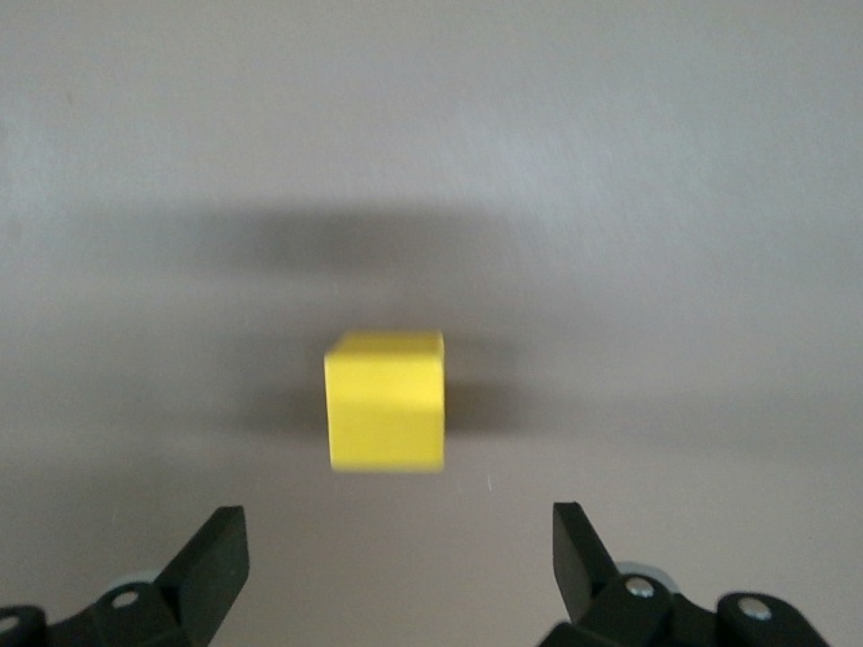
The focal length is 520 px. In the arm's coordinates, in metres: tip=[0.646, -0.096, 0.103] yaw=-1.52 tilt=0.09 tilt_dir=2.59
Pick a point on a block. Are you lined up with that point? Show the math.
Block: at (384, 376)
Going straight down, the gripper lands at: (415, 437)
Gap right in the picture ≈ -0.012 m
Gap up in the picture ≈ 0.027 m
Picture right, in the arm's axes = (cos(yaw), sin(yaw)) = (cos(-1.52), sin(-1.52)) = (0.051, -0.999)
Picture up, in the arm's axes = (-sin(yaw), cos(yaw)) = (0.999, 0.051)
Move = gap right * picture right + gap up * picture up = -0.012 * (0.051, -0.999) + 0.027 * (0.999, 0.051) = (0.026, 0.013) m
Goal = tip + move = (0.646, -0.096) + (0.026, 0.013) = (0.672, -0.083) m
Length of the move = sqrt(0.026^2 + 0.013^2) = 0.029 m
Lined up (within 0.02 m)? 0.029 >= 0.02, so no
